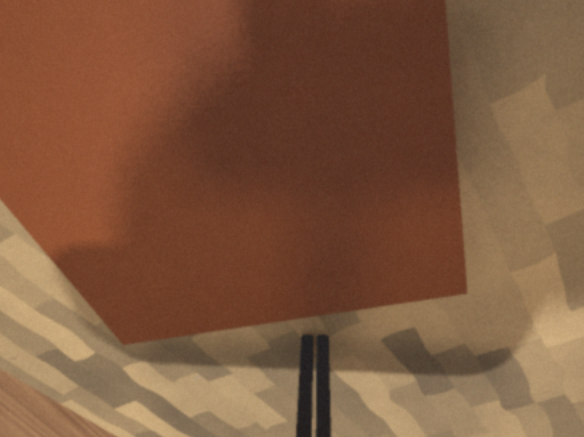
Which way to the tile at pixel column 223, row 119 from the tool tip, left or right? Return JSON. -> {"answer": "left"}
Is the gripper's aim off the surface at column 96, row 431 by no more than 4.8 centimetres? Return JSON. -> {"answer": false}
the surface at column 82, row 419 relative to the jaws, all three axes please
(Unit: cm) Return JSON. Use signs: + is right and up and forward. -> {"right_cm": -9.6, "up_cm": -5.5, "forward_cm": 0.5}
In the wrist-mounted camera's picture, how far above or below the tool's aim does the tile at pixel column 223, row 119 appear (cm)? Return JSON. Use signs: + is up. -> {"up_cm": 7.7}
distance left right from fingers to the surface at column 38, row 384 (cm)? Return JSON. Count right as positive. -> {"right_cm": -10.5}
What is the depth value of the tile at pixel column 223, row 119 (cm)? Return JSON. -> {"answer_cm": 7.3}
